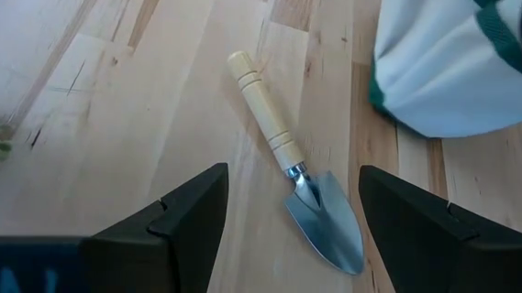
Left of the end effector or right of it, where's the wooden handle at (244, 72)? left
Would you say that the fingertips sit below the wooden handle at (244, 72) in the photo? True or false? true
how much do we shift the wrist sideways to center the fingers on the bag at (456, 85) right by 10.8 centimeters
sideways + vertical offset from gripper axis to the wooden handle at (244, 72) left by 2.9 centimeters; up by 2.1 centimeters
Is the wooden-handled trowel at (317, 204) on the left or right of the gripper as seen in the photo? right
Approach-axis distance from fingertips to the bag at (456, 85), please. 9.0 centimeters
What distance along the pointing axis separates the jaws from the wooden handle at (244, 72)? 12.1 centimeters
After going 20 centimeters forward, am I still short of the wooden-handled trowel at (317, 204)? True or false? false
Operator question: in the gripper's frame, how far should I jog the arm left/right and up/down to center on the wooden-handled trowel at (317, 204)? right by 2.3 centimeters; down by 6.2 centimeters
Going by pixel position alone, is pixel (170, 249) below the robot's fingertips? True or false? true
